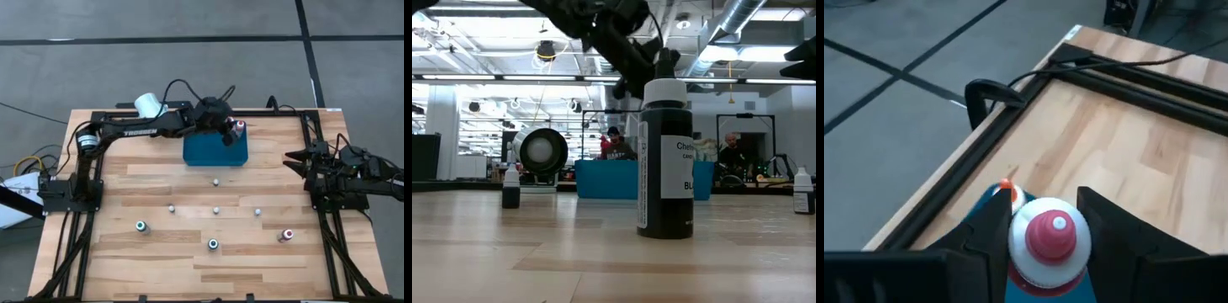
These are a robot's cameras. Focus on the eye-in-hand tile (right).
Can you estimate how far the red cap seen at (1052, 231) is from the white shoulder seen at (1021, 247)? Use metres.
0.012 metres
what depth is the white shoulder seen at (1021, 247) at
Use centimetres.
8.3 centimetres
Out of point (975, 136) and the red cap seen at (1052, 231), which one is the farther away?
point (975, 136)
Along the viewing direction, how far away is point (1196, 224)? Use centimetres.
31.1 centimetres
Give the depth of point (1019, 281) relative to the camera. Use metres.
0.091 metres
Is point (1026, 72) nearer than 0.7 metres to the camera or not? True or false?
false
